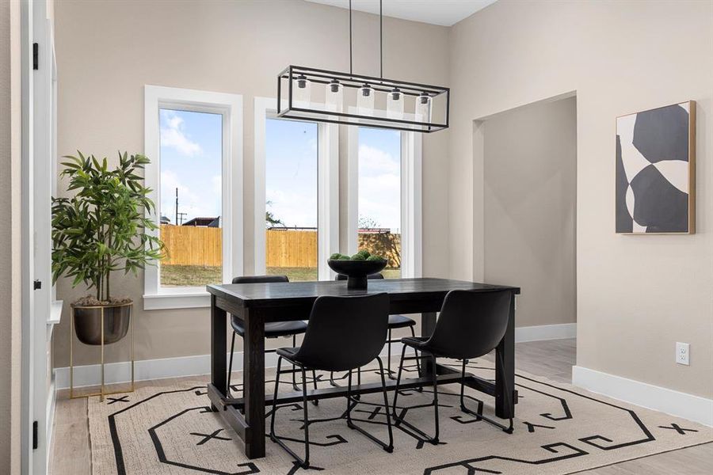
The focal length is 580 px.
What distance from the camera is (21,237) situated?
6.04 ft

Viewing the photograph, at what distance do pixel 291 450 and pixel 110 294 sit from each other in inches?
85.5

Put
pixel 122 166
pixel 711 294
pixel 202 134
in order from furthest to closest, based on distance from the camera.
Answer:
pixel 202 134
pixel 122 166
pixel 711 294

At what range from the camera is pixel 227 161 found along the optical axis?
491 cm

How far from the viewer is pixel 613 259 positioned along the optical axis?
404 centimetres

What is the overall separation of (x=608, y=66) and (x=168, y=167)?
3423mm

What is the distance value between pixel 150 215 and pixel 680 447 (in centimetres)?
385

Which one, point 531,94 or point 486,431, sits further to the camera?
point 531,94

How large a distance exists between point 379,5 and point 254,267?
2606 millimetres

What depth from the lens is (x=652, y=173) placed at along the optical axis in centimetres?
369

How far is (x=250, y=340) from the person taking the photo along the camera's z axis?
2906 millimetres

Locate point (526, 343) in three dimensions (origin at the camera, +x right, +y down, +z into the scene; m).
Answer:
(1.71, 1.07, 5.89)

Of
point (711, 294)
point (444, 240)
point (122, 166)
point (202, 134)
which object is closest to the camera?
point (711, 294)

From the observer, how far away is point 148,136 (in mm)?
4551

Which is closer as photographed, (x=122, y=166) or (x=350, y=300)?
(x=350, y=300)

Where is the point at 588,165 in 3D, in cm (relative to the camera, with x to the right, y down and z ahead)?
(169, -53, 425)

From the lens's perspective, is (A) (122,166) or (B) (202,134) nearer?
(A) (122,166)

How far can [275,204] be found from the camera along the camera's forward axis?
5156 mm

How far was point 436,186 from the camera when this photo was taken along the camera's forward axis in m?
5.75

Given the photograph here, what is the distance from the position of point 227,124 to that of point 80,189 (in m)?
1.27

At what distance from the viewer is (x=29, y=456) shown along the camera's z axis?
1855 mm

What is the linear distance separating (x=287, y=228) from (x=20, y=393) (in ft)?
11.5

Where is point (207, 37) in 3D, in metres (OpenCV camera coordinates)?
(-1.22, -1.64, 4.78)
